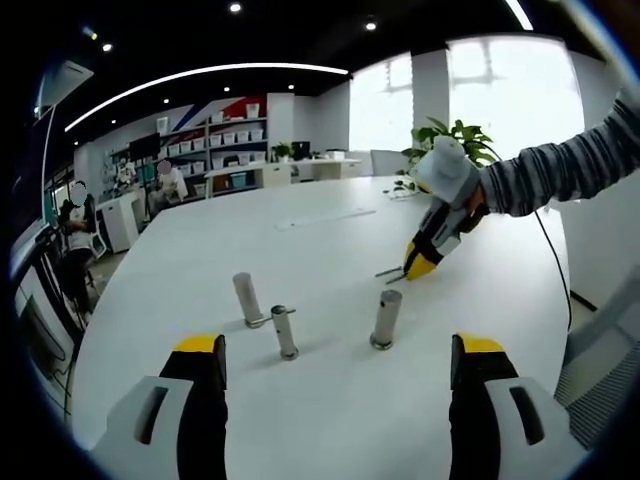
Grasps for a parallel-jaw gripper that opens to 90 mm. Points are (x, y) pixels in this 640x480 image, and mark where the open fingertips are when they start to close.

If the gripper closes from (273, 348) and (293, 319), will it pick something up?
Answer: Yes

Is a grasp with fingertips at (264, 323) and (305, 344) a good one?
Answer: Yes

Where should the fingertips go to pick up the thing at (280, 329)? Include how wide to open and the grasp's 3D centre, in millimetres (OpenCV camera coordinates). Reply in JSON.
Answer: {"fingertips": [[264, 337], [302, 330]], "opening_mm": 35, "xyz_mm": [-46, 81, 177]}

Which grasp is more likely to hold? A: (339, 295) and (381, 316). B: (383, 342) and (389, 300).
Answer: B

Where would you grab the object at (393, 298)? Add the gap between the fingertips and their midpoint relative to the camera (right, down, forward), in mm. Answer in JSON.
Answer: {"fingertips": [[366, 319], [405, 321]], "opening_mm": 38, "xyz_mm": [50, 72, 191]}

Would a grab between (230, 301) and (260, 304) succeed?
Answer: Yes

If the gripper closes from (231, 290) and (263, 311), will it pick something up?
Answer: Yes

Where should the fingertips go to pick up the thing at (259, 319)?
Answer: [[230, 304], [265, 295]]

